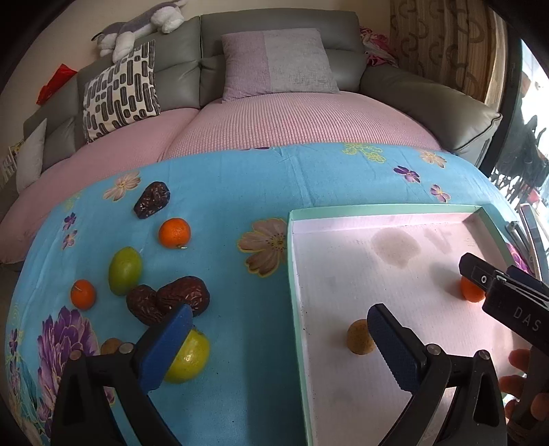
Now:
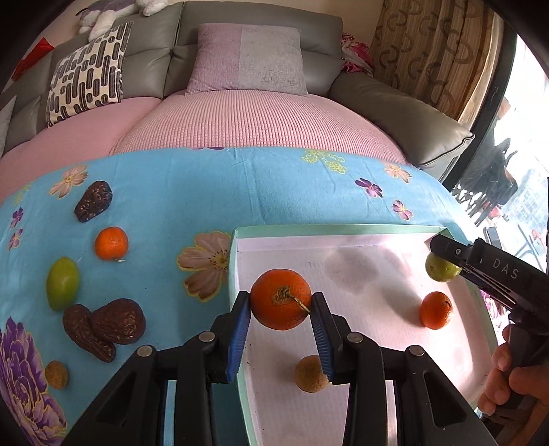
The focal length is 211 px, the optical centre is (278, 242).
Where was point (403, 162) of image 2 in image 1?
[437, 149]
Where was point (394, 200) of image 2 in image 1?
[431, 184]
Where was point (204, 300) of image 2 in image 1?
[264, 275]
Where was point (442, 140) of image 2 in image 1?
[472, 124]
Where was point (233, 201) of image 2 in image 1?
[285, 192]
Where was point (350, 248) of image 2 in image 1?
[393, 228]
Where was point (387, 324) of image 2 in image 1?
[430, 295]
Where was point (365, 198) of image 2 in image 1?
[404, 183]
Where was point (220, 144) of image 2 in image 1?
[264, 145]
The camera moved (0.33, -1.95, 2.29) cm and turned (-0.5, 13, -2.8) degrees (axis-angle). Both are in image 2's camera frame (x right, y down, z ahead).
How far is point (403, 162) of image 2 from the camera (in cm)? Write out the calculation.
Same point in image 1: (437, 149)
Lens distortion: too large to triangulate
Estimated depth ≈ 47.2 cm
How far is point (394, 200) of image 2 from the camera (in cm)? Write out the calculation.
Same point in image 1: (431, 184)
Lens distortion: too large to triangulate
Estimated depth ≈ 29.7 cm
